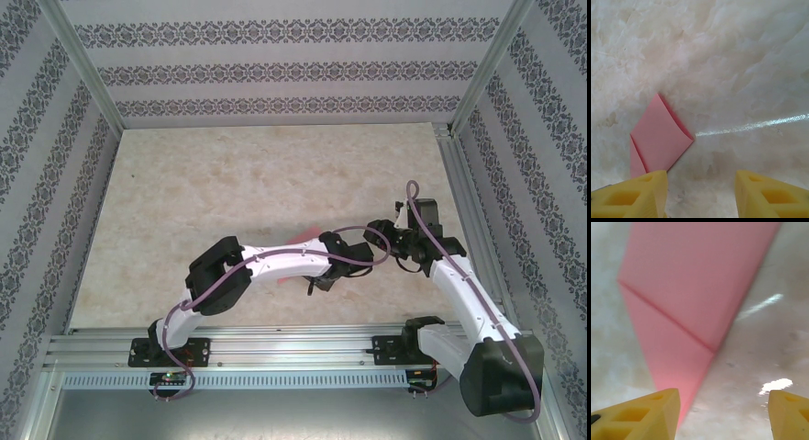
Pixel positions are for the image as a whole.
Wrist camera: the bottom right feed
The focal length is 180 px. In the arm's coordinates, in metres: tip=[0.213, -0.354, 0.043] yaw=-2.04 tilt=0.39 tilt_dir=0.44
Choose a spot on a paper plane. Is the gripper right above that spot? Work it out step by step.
Paper plane: at (690, 299)
Where the gripper would land: (739, 372)
Gap right in the image ~ -0.036 m
Gap up in the image ~ 0.049 m
Image right, in the arm's axes = (cos(yaw), sin(yaw)) = (cos(-2.04), sin(-2.04)) = (-0.452, -0.892)
Image up, in the arm's axes = (-sin(yaw), cos(yaw)) = (0.892, -0.452)
Move = gap right * image right + gap up * image up = -0.036 * (-0.452, -0.892) + 0.049 * (0.892, -0.452) = (0.060, 0.010) m
Target = tip + move = (0.213, -0.354) + (0.060, 0.010) = (0.273, -0.344) m
Distance to move = sqrt(0.060**2 + 0.010**2) = 0.061 m
Lined up (within 0.02 m)? 0.061 >= 0.02, so no
